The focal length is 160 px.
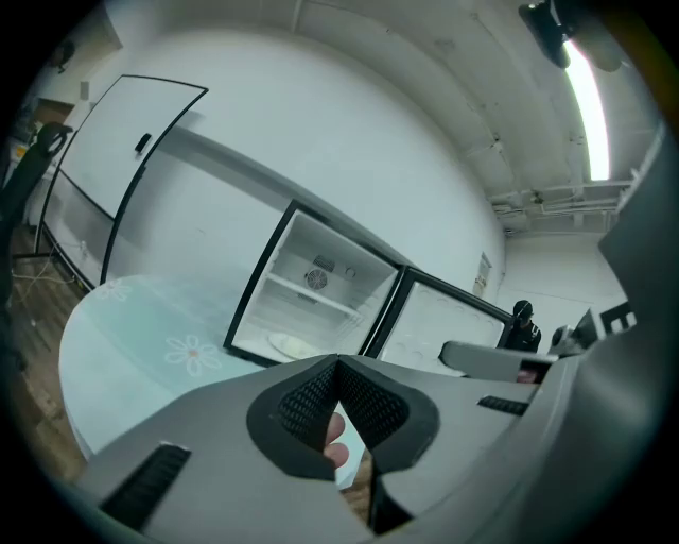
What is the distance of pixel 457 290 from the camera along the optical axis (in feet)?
1.383

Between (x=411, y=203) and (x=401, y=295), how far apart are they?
3.078 feet

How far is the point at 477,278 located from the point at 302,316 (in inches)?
82.74

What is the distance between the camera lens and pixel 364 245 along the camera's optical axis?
1.521ft

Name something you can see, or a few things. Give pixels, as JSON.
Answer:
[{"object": "stand", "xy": [118, 150]}]

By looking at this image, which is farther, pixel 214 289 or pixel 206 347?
pixel 214 289

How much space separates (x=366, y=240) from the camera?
114.8cm

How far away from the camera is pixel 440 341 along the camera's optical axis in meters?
0.411

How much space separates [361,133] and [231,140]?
0.830 metres

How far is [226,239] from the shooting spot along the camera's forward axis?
0.818 m

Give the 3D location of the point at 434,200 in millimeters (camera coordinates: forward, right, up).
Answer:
(1195, 811, 621)

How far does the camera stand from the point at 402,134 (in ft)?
3.392

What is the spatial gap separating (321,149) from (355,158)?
22.8 centimetres

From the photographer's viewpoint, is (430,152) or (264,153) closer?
(264,153)

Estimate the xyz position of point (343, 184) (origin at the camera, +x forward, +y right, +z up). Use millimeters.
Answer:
(899, 19, 534)

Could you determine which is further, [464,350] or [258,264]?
[258,264]

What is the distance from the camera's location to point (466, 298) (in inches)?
16.15

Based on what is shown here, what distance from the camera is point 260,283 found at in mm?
380
